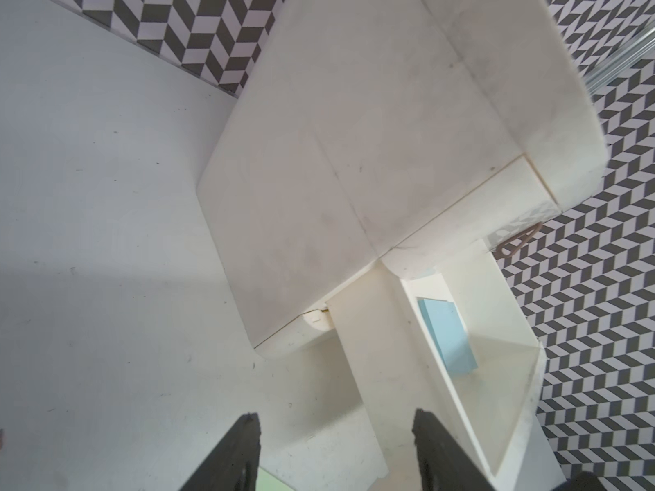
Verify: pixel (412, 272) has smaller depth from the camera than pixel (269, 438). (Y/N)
Y
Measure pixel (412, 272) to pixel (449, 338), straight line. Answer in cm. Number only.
18.9
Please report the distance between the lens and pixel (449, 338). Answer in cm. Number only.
30.2
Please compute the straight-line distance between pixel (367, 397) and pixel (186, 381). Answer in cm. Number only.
13.2
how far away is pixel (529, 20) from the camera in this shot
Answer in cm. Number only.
10.6
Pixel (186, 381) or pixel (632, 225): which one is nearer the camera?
pixel (186, 381)
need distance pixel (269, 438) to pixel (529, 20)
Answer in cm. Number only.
27.8
